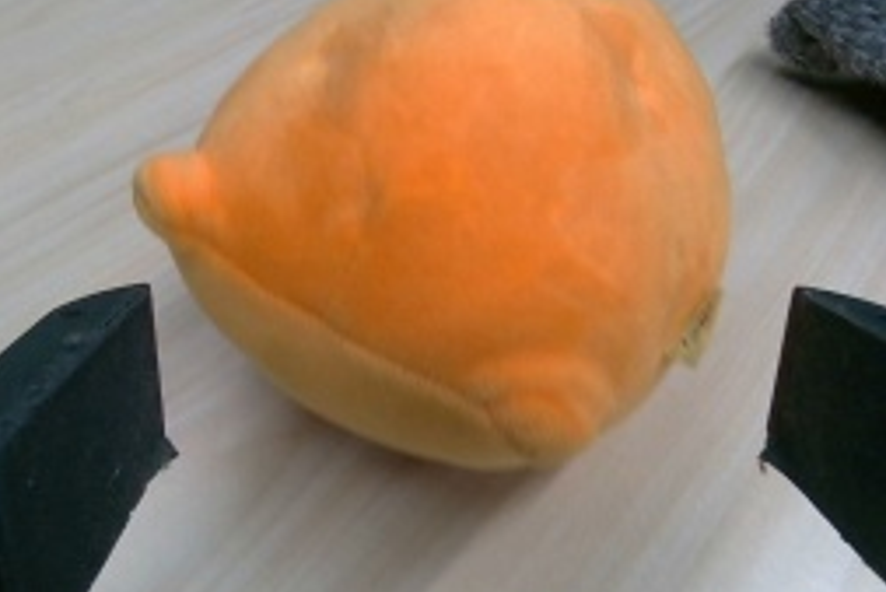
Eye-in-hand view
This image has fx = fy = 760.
<question>Am I right that the plush toy is wider than 6 centimetres?
A. No
B. Yes</question>
<answer>B. Yes</answer>
